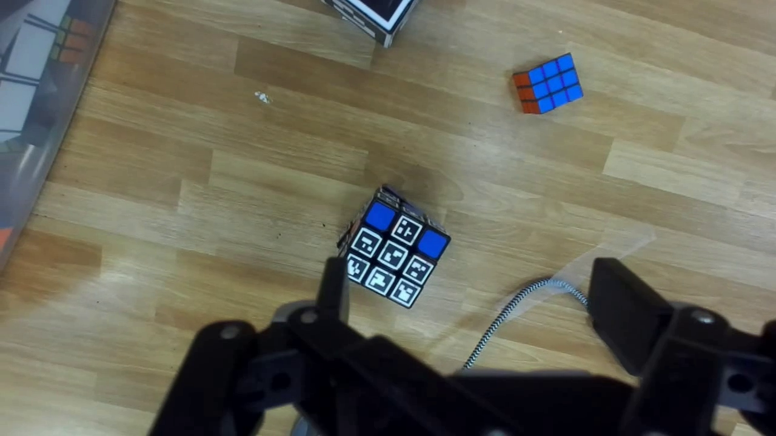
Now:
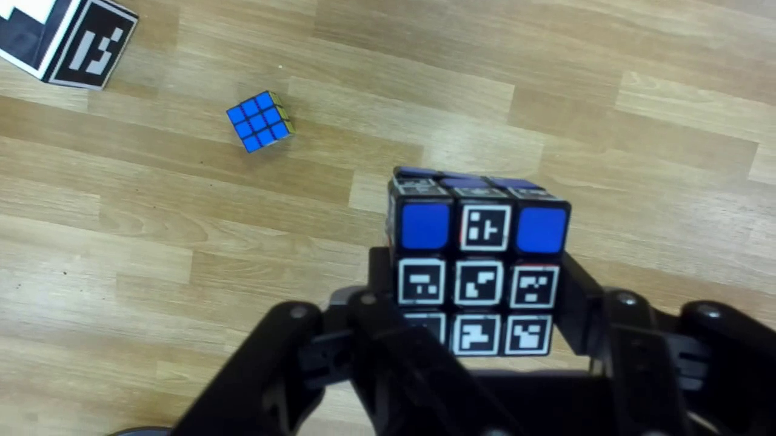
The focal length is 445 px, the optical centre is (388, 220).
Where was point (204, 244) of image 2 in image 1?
[458, 204]
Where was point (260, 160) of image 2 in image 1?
[526, 123]
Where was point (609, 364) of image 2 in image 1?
on the gripper
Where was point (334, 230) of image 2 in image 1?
[584, 196]
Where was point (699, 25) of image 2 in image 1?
out of view
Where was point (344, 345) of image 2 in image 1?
on the gripper
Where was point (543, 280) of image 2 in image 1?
moved
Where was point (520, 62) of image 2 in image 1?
out of view
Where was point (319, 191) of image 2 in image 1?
[576, 157]
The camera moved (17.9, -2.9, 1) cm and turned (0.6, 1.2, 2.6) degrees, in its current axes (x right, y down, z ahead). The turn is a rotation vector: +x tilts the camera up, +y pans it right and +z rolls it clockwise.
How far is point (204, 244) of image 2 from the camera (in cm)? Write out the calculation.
Same point in image 1: (458, 204)
Lens distortion: small
With the camera's turn undone = (458, 204) rotated by (-0.6, -1.2, -2.6) degrees = (448, 206)
Disparity in x = 448 - 204 = 244 px
Pixels from centre = 448 - 388 = 60 px
Depth = (focal length * move right - pixels from centre * move ahead) / disparity = (445 * 17.9 - 60 * 1) / 244 = (7965.5 - 60) / 244 = 7905.5 / 244 = 32.4 cm
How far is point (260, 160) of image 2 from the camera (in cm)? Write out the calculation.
Same point in image 1: (526, 123)
Lens distortion: small
With the camera's turn undone = (526, 123) rotated by (-0.6, -1.2, -2.6) degrees = (511, 123)
Disparity in x = 511 - 260 = 251 px
Pixels from centre = 511 - 388 = 123 px
Depth = (focal length * move right - pixels from centre * move ahead) / disparity = (445 * 17.9 - 123 * 1) / 251 = (7965.5 - 123) / 251 = 7842.5 / 251 = 31.2 cm
